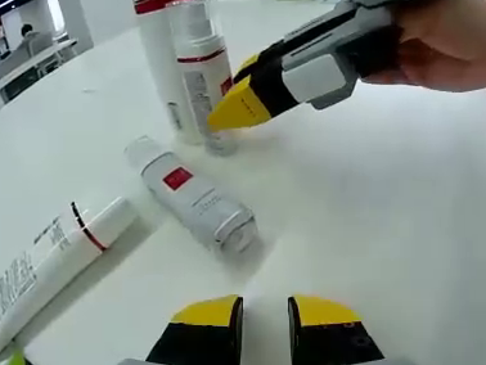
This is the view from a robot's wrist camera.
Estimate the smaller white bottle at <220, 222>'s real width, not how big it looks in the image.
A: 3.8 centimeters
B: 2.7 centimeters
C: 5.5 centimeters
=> B
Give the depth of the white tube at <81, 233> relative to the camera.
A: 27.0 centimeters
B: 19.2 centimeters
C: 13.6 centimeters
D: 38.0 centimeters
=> C
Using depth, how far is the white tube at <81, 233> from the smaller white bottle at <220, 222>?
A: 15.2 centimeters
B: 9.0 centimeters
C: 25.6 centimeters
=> B
